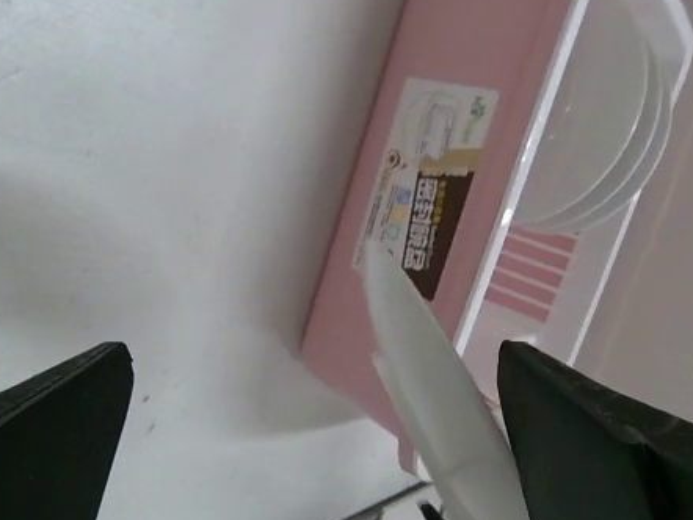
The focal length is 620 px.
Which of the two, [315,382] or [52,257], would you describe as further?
[315,382]

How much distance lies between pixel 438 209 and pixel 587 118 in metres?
0.113

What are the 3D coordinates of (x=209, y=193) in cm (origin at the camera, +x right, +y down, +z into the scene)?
(-8.8, -4.2, 39.3)

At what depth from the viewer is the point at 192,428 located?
17.90 inches

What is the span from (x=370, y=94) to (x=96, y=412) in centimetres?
40.3

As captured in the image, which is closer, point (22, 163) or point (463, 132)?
point (22, 163)

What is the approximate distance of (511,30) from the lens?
408mm

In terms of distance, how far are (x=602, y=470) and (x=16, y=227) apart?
300 millimetres

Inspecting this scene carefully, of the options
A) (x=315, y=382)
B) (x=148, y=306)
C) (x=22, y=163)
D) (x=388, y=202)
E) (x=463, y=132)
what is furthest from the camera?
(x=315, y=382)

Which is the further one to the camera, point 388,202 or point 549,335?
point 549,335

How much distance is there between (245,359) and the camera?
18.71 inches

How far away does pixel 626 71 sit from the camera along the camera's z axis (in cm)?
39.9

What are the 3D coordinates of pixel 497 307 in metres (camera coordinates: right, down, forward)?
(0.170, 0.054, 0.692)

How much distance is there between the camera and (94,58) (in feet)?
1.017

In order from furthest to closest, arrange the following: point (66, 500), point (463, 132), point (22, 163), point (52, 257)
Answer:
point (463, 132)
point (52, 257)
point (22, 163)
point (66, 500)

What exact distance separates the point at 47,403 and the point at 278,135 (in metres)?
0.338

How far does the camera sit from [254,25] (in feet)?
1.247

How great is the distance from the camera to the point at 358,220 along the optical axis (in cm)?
48.1

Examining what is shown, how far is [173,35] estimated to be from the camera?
0.339m

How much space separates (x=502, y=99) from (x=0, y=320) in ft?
1.078

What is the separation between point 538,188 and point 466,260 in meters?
0.077

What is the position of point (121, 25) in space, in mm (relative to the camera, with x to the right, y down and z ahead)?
(-115, -120, 315)

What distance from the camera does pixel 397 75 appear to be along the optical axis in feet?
1.543
